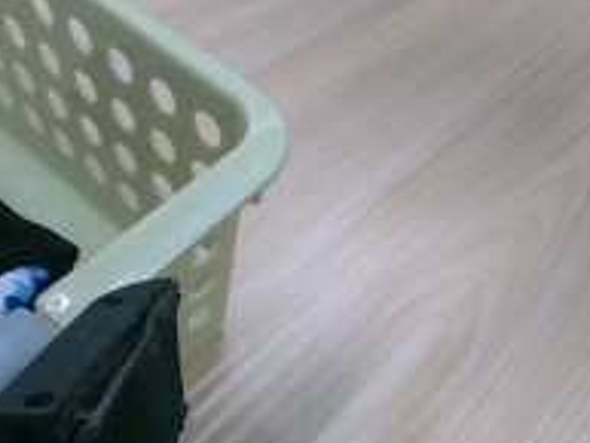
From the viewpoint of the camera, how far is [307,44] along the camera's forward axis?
0.989 ft

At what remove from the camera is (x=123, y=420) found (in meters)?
0.072

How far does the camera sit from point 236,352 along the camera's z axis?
7.87 inches

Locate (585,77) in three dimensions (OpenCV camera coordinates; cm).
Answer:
(14.2, -7.0, 31.7)

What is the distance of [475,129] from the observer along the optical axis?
0.922ft

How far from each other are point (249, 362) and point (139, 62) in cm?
8.9

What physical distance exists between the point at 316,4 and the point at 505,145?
0.115 m

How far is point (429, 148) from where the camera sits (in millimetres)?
270

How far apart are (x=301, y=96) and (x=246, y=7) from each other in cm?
6.2

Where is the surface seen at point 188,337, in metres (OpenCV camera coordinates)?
(-0.029, 0.032, 0.184)

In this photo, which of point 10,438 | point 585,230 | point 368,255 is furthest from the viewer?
point 585,230

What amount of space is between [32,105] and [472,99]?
179mm

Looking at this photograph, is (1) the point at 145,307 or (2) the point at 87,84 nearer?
(1) the point at 145,307

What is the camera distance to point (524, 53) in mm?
323

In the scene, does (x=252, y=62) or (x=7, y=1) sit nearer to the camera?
(x=7, y=1)

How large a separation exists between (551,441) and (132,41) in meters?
0.162

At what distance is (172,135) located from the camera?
0.171 metres

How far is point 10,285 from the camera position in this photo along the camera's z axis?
16.7 centimetres

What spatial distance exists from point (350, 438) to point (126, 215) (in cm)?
9.7

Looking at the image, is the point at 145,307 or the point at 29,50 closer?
the point at 145,307

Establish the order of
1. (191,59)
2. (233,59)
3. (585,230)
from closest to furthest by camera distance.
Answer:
(191,59) → (585,230) → (233,59)

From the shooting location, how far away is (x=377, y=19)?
0.322m

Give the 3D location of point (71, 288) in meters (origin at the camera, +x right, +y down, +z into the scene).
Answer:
(-0.036, 0.011, 0.112)
